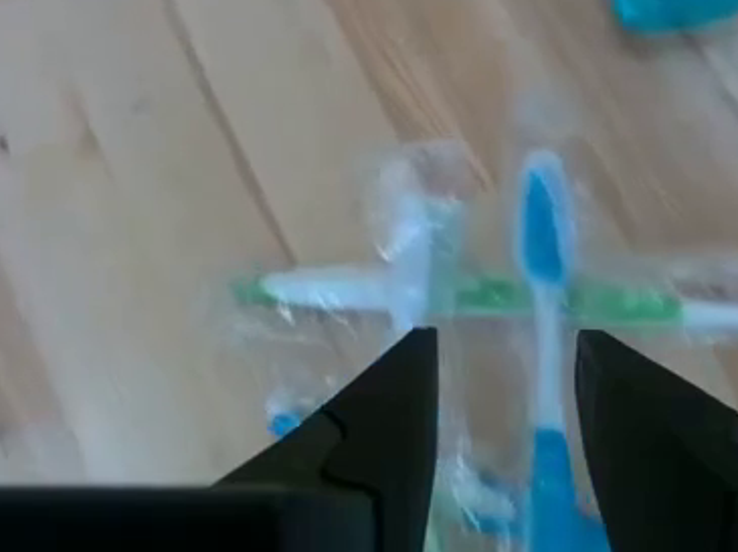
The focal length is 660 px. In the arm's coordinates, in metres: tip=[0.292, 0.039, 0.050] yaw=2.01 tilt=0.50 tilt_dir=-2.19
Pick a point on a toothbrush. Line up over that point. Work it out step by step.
Toothbrush: pixel (546, 231)
Spot straight below the gripper: (550, 335)
Offset right in the image: about -0.001 m
Offset up in the image: about 0.027 m
Image right, in the arm's axes = (cos(yaw), sin(yaw)) = (cos(2.01), sin(2.01)) = (-0.425, 0.905)
Image up, in the arm's axes = (-sin(yaw), cos(yaw)) = (-0.905, -0.425)
Move = offset right * image right + offset up * image up = -0.001 * (-0.425, 0.905) + 0.027 * (-0.905, -0.425) = (-0.024, -0.012) m
New position = tip + move = (0.292, 0.039) + (-0.024, -0.012) = (0.268, 0.027) m
Length of the move = sqrt((-0.024)^2 + (-0.012)^2) = 0.027 m
Lined up before the move (within 0.02 m)? 0.027 >= 0.02, so no
